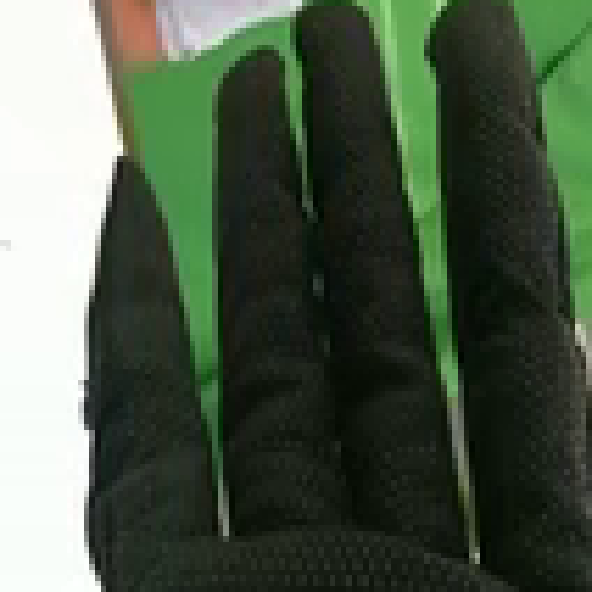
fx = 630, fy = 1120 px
[INFO] viewer distance to the surface at (203, 175) (m): 1.48
[INFO] greater camera distance (the surface at (19, 47), the surface at (192, 231)): surface at (192, 231)
[INFO] depth at the surface at (103, 69) (m): 0.45
[INFO] the surface at (25, 13) depth value (m): 0.33
[INFO] sensor-to-surface at (566, 136) distance (m): 1.42
[INFO] the surface at (566, 136) to the surface at (25, 13) dist (m): 1.34
[INFO] distance camera to the surface at (198, 270) (m): 1.53
[INFO] line length the surface at (203, 175) to the surface at (198, 270) (m): 0.13
